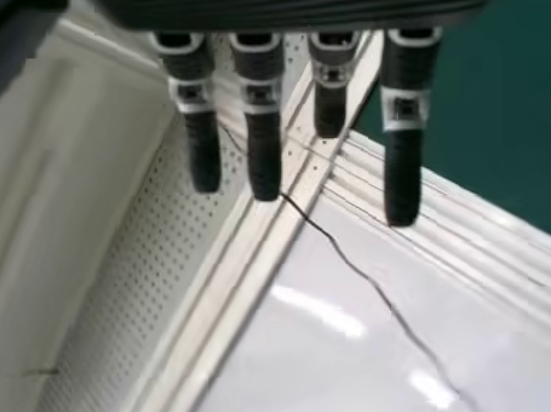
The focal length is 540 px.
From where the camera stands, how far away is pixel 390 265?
74.5 cm

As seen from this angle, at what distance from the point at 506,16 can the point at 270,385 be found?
64.9 cm

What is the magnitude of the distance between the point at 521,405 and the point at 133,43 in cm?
83.1

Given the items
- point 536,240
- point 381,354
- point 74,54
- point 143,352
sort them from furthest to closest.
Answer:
point 143,352 > point 74,54 > point 381,354 > point 536,240

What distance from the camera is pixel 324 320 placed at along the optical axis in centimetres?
78.7

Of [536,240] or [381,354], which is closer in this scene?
[536,240]

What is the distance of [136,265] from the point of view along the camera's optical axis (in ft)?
3.38

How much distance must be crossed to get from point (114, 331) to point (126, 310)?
0.05 meters

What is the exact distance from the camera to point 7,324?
3.154 ft

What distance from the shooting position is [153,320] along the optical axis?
974 mm

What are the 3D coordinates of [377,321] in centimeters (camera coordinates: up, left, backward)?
(-16.4, -14.3, -74.0)

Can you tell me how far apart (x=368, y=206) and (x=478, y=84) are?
234mm

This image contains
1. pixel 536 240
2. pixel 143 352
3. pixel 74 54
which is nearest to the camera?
pixel 536 240

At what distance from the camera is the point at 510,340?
63.2 cm

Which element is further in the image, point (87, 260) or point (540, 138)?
point (87, 260)

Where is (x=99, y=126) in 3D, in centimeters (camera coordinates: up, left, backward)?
(14.2, 31.9, -93.4)

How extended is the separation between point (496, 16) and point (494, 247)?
0.32 m

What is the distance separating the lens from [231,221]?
90.8cm

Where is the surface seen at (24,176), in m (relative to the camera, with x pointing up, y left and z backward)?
(0.047, 0.427, -0.860)

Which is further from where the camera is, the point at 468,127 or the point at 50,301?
the point at 50,301

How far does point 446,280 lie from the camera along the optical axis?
0.70 metres

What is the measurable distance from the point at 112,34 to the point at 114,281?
1.592 feet

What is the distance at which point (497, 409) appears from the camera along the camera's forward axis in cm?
62.3
